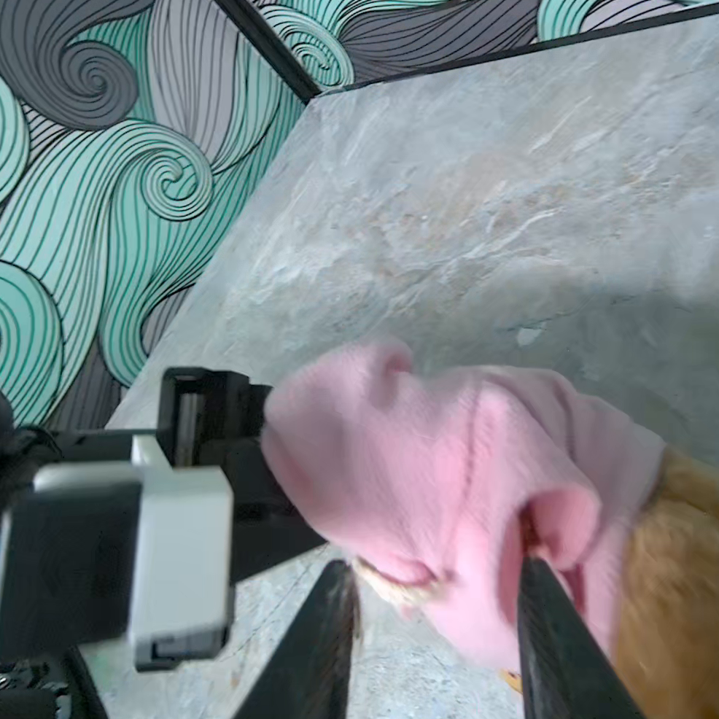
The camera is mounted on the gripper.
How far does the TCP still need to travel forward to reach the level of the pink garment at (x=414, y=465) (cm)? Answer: 7 centimeters
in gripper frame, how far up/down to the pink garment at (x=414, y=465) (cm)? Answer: 4 centimeters down
